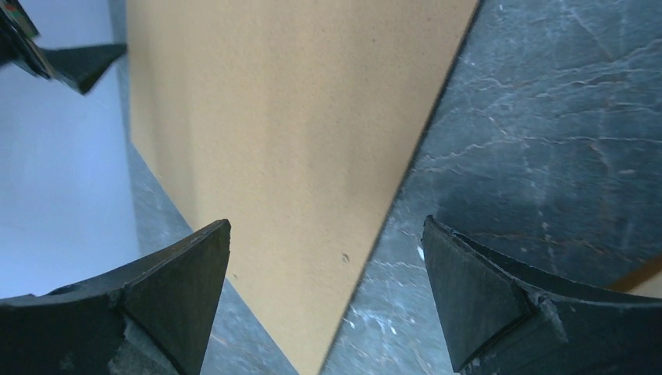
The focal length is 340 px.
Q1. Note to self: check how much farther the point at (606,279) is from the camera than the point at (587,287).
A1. 3.4 centimeters

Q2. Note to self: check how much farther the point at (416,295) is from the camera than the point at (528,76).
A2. 4.9 centimeters

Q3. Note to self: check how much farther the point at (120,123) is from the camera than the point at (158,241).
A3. 7.2 centimeters

